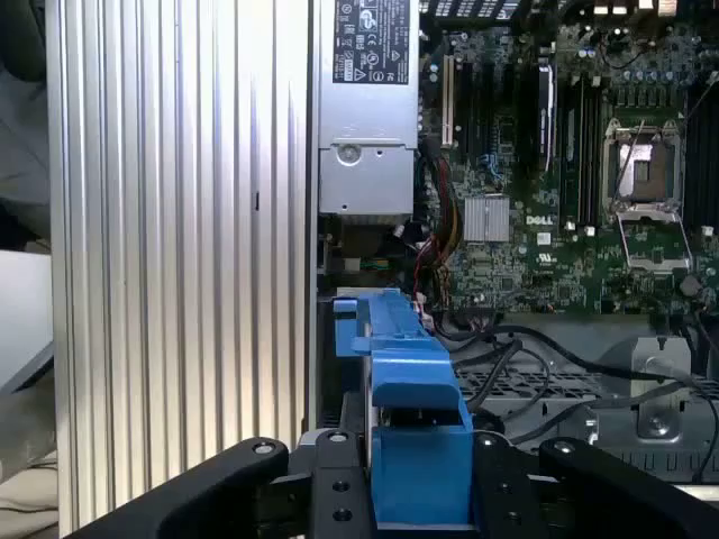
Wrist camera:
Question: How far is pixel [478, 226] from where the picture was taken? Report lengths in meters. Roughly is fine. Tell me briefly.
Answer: Maybe 0.44 meters.

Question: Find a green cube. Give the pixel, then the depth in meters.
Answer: I can't see the green cube here.

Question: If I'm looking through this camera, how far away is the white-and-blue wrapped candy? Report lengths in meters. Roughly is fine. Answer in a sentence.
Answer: I can't answer that: there isn't a white-and-blue wrapped candy in the photo.

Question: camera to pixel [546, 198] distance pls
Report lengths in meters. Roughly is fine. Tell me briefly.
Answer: 0.44 meters.

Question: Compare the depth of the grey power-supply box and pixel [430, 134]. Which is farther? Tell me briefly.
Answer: Farther: pixel [430, 134]

